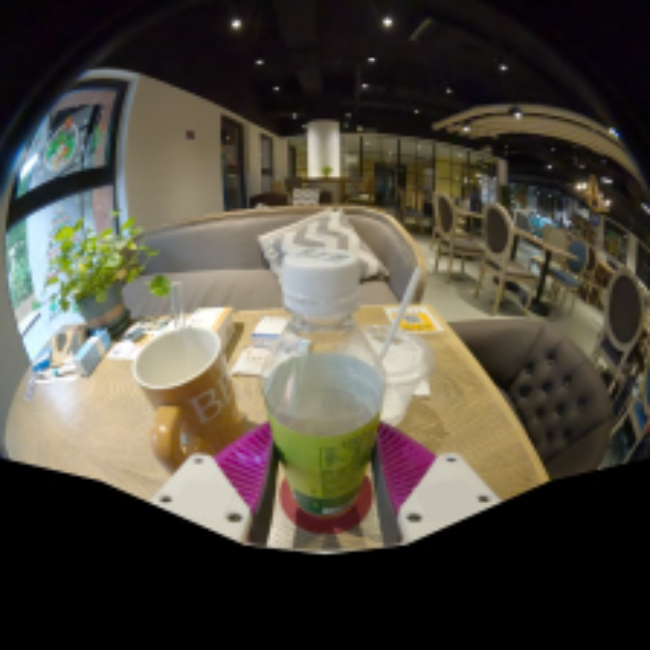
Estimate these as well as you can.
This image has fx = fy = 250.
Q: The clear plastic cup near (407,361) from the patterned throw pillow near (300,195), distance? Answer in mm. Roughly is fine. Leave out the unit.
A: 3869
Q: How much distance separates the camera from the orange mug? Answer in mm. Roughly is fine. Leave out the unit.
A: 229
